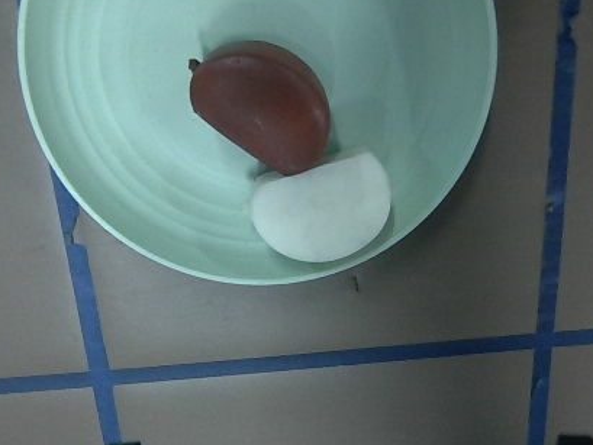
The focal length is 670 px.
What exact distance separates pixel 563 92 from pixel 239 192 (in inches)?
6.27

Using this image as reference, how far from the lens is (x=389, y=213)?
0.958 ft

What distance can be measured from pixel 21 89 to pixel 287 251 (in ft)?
0.461

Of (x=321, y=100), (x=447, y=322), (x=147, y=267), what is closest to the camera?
(x=321, y=100)

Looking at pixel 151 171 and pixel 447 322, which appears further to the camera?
pixel 447 322

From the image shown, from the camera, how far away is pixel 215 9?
290 mm

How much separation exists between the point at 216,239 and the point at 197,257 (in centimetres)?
1.2

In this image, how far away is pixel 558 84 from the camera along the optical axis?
0.315 metres

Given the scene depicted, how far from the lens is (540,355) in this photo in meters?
0.371

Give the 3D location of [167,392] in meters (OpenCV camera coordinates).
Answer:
(-0.070, 0.092, 0.365)

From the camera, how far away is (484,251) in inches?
13.60

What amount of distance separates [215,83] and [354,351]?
171mm

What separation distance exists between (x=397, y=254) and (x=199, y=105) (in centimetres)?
13.3

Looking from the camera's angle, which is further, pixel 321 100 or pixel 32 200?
pixel 32 200

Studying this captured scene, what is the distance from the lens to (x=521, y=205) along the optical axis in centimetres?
33.7

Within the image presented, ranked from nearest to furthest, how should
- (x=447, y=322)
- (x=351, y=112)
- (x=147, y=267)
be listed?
(x=351, y=112) < (x=147, y=267) < (x=447, y=322)

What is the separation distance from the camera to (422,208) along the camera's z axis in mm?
307

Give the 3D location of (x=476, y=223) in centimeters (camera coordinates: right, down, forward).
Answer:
(9.1, 0.1, 34.0)

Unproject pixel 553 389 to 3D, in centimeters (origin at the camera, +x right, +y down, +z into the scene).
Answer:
(14.4, 9.4, 37.9)

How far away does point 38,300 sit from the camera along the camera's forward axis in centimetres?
34.1

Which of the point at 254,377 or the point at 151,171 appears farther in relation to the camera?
the point at 254,377

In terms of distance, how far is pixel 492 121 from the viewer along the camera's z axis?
0.320 m

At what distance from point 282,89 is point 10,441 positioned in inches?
9.98
